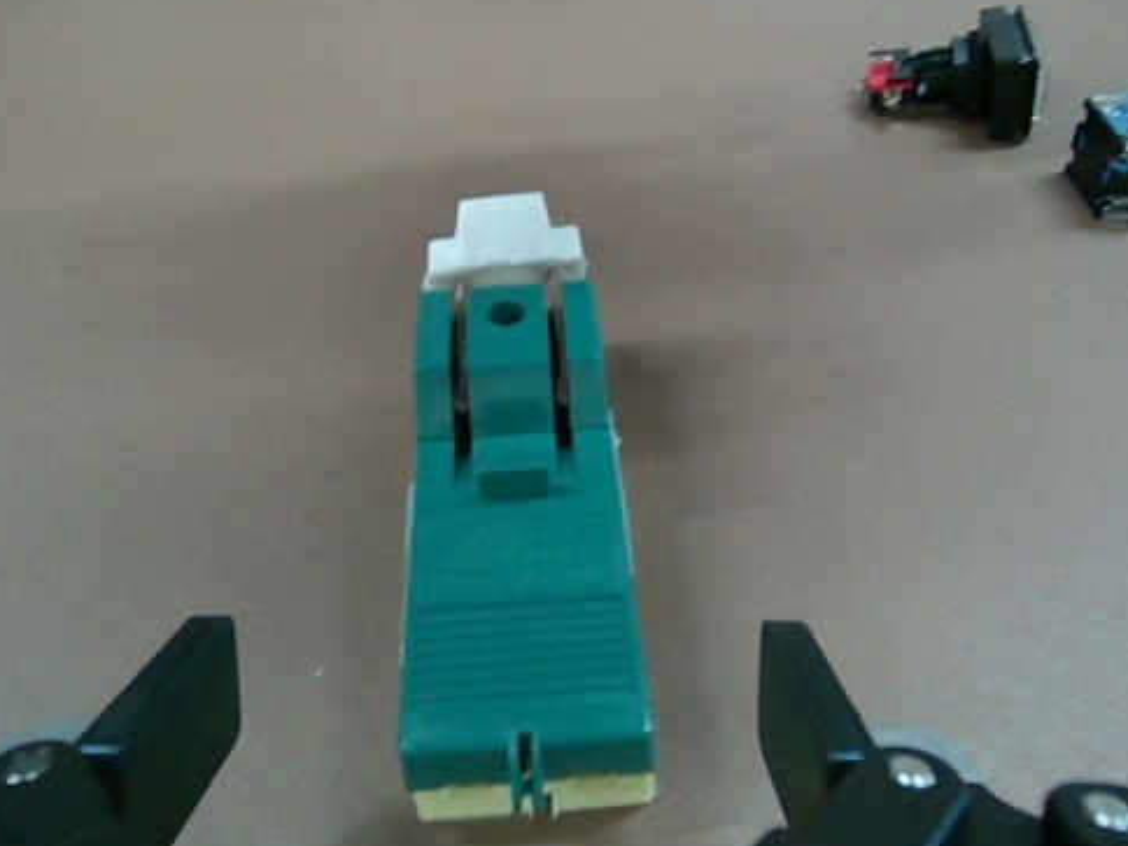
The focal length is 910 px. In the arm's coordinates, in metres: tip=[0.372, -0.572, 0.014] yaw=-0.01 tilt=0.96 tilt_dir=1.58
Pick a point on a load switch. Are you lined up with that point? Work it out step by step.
Load switch: at (513, 553)
Spot straight below the gripper: (498, 673)
Error right in the image ≈ 0.003 m
Error up in the image ≈ 0.021 m
Image right, in the arm's axes = (cos(yaw), sin(yaw)) = (cos(-0.01), sin(-0.01)) = (1.000, -0.010)
Image up, in the arm's axes = (-sin(yaw), cos(yaw)) = (0.010, 1.000)
Move = error right × image right + error up × image up = 0.003 × (1.000, -0.010) + 0.021 × (0.010, 1.000) = (0.003, 0.021) m
New position = tip + move = (0.372, -0.572) + (0.003, 0.021) = (0.375, -0.551) m
Distance to move = √(0.003² + 0.021²) = 0.021 m
Lined up (within 0.02 m)? 0.021 ≥ 0.02, so no
